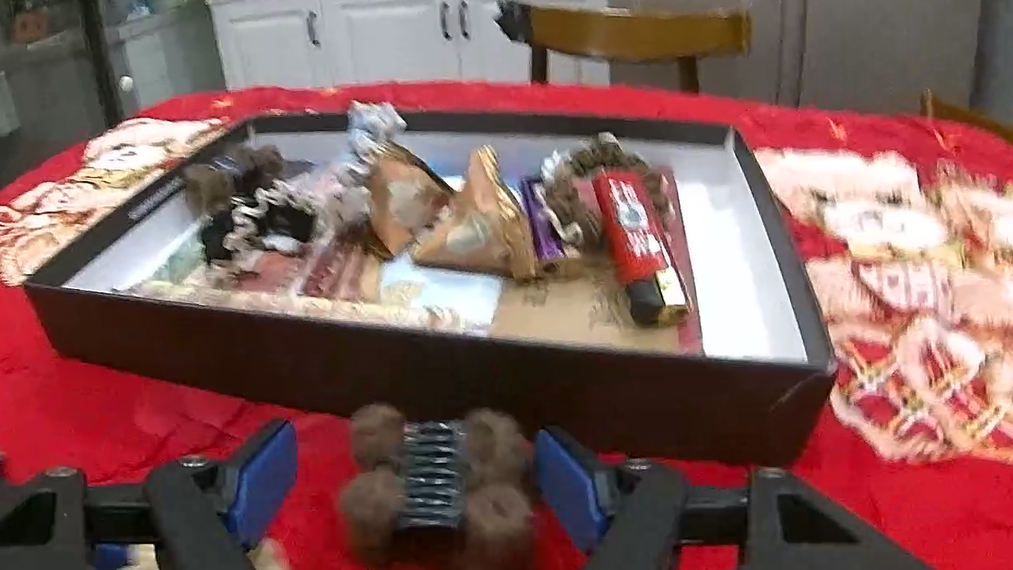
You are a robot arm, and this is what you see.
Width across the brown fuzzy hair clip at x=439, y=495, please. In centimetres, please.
Maybe 4 centimetres.

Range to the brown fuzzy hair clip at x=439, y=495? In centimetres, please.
13 centimetres or so.

